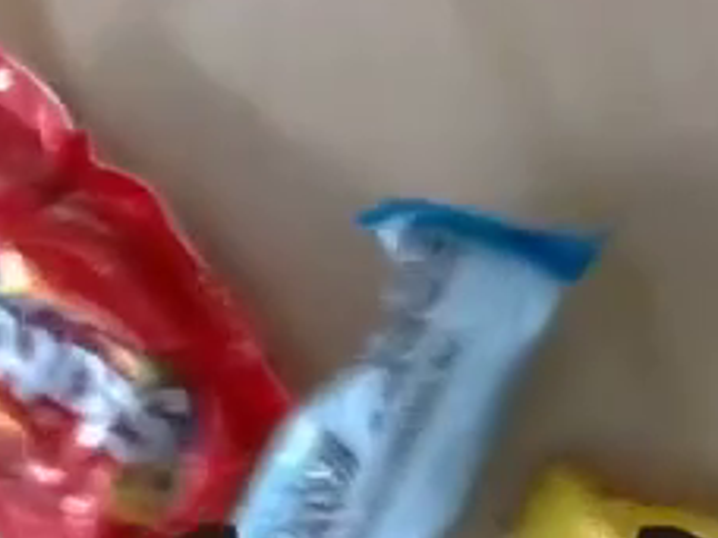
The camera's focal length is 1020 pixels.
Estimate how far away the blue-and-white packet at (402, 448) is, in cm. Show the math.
Physical span ~ 2.5 cm
Edge pixels: (311, 402), (474, 485)
Apparent span = sqrt((474 - 311)**2 + (485 - 402)**2) = 183 px
Depth = focal length * physical span / apparent span = 1020 * 2.5 / 183 = 13.9 cm
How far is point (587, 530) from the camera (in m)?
0.149
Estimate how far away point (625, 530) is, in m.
0.148
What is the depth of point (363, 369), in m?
0.137
